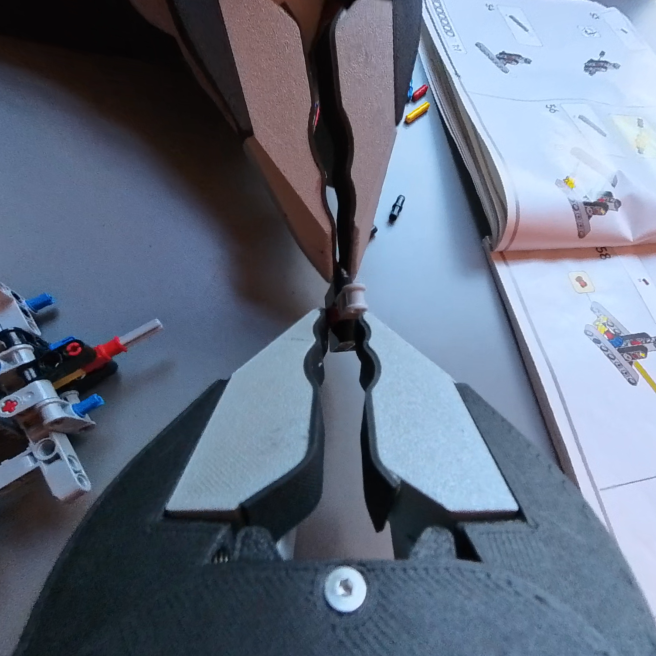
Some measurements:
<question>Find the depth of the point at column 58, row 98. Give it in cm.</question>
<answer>Looking through the camera, the point at column 58, row 98 is about 21.2cm away.</answer>
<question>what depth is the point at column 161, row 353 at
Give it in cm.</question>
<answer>From where the picture was taken, the point at column 161, row 353 is about 15.9cm away.</answer>
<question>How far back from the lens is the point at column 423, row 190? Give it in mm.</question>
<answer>The point at column 423, row 190 sits 217mm from the camera.</answer>
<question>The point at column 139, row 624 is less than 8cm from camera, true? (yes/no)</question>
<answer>Yes.</answer>
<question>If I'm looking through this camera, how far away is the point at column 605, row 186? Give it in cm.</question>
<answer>From where the picture was taken, the point at column 605, row 186 is about 20.2cm away.</answer>
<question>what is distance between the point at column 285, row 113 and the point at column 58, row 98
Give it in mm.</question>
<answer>Between the point at column 285, row 113 and the point at column 58, row 98, the distance is 166mm.</answer>
